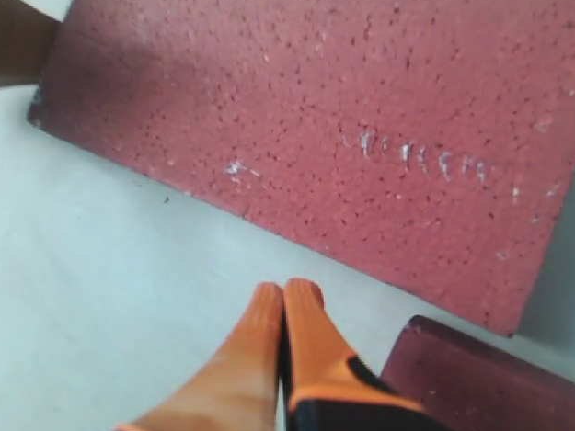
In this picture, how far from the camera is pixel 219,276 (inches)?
Looks like 8.9 inches.

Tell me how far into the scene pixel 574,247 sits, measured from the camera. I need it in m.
Its depth is about 0.176 meters.

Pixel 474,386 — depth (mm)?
I'd say 140 millimeters.

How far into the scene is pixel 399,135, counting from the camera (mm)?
153 millimeters or so.

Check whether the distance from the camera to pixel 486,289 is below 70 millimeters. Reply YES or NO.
NO

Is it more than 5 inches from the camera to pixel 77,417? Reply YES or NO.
YES

